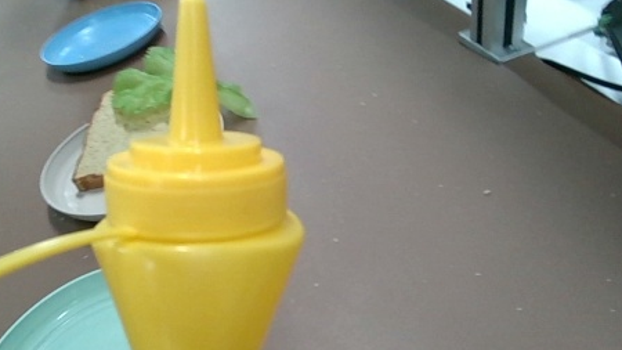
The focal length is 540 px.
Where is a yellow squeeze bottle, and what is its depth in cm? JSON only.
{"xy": [199, 237], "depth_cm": 10.7}
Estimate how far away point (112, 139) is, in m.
0.568
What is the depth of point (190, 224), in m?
0.106
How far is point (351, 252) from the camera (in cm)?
41.1
